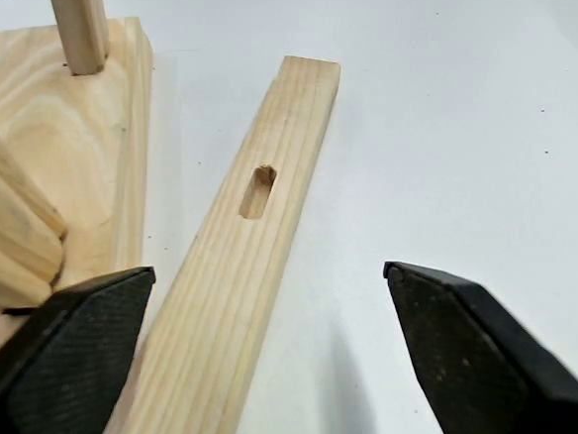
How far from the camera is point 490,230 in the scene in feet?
0.484

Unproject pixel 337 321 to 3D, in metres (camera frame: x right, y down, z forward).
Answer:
(0.019, 0.042, 0.119)

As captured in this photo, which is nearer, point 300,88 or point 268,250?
point 268,250

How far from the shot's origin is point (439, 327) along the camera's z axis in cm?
6.9

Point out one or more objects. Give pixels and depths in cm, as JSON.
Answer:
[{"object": "loose leg", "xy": [239, 271], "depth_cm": 11.0}]

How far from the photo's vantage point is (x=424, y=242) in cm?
14.2

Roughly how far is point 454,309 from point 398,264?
1.11 inches

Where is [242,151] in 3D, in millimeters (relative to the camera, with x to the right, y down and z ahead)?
(-22, -31, 144)

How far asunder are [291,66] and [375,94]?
55mm

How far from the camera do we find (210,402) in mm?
86

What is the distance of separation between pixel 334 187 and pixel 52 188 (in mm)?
129

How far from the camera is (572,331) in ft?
0.393

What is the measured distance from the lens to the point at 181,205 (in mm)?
146

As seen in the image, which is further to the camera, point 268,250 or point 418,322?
point 268,250

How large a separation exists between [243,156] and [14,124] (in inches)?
4.69

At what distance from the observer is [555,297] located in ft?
0.422

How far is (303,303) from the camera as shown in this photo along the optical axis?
12.2 cm
